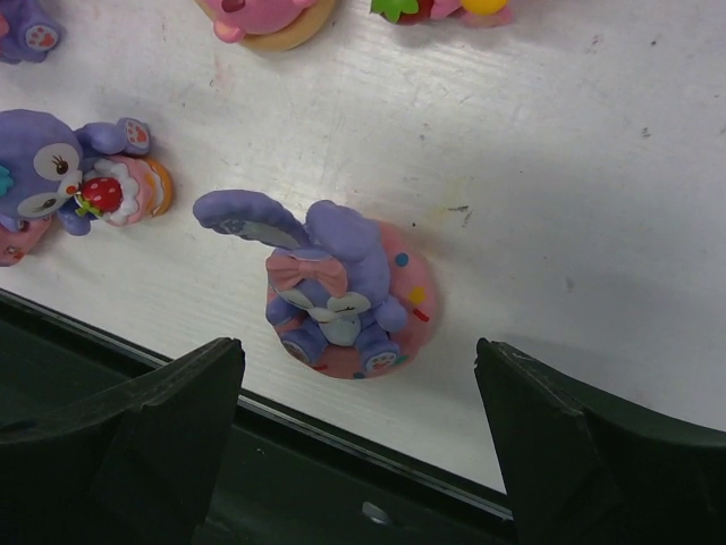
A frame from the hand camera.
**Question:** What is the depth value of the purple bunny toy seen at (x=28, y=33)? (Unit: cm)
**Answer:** 16.3

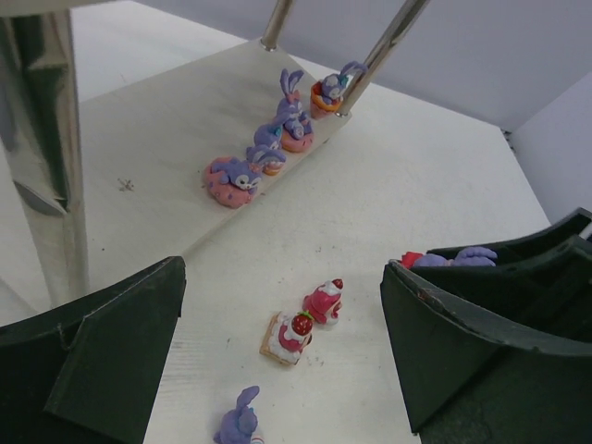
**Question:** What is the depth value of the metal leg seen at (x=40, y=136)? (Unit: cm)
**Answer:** 11.6

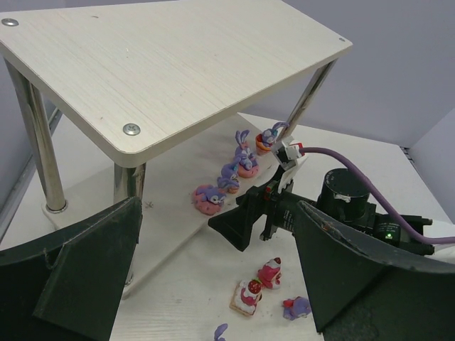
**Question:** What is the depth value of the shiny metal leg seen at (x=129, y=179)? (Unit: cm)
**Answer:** 22.3

